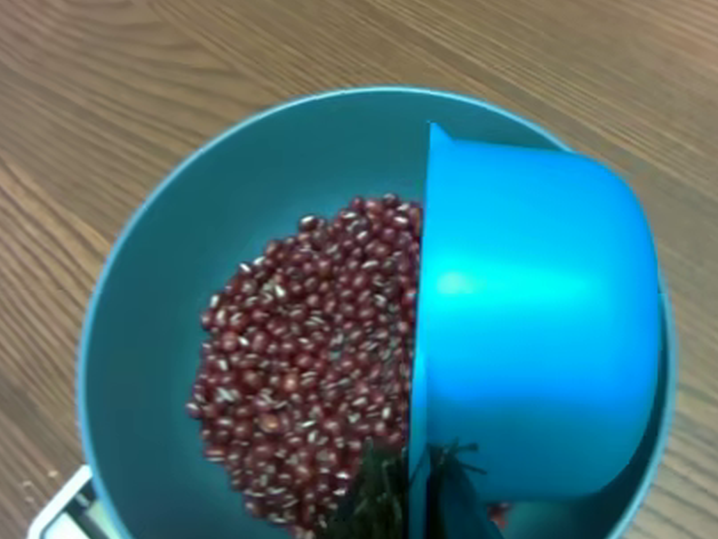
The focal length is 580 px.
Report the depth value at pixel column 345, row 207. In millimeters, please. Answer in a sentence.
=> In camera coordinates, pixel column 345, row 207 has a depth of 236 mm.
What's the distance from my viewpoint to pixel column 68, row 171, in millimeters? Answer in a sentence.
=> Pixel column 68, row 171 has a depth from the camera of 327 mm.
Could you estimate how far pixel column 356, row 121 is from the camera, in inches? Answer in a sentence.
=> Relative to the camera, pixel column 356, row 121 sits at a depth of 8.1 in.
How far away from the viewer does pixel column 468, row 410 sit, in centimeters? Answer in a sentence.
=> The camera sees pixel column 468, row 410 at a depth of 9.7 cm.
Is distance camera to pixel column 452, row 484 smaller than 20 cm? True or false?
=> True.
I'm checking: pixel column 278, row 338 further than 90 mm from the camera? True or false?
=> True.
